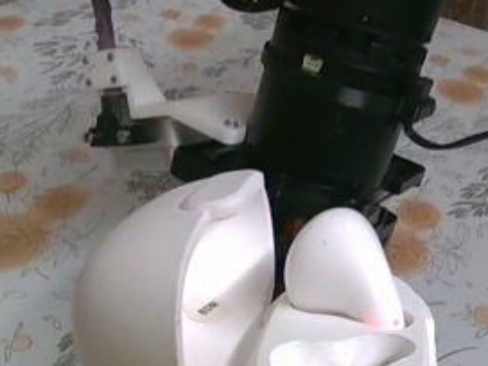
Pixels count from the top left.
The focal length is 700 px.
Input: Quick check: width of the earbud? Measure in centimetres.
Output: 1.3 cm
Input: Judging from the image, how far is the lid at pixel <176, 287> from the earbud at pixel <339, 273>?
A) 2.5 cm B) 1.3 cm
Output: A
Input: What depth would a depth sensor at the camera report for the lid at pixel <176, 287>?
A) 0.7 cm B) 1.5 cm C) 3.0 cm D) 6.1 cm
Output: D
